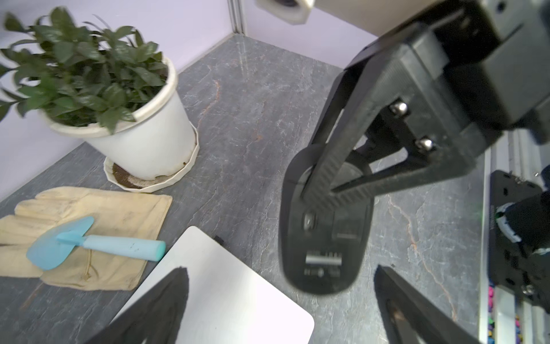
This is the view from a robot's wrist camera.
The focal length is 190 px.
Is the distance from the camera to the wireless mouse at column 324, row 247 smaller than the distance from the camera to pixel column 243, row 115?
yes
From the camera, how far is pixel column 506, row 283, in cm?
25.7 centimeters
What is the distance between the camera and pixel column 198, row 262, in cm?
26.9 centimeters
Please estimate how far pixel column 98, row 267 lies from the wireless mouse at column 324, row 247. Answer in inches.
13.1 inches
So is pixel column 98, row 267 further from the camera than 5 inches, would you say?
yes
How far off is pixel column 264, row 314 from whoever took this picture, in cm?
23.7 centimeters
